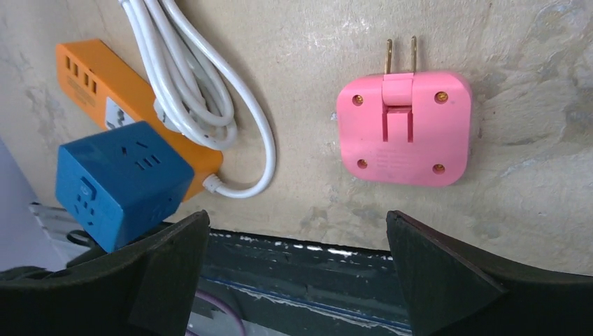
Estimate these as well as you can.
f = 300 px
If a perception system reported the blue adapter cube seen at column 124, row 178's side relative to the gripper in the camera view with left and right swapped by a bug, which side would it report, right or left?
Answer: right
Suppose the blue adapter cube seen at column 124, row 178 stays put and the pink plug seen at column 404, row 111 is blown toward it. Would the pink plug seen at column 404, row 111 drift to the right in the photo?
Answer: no
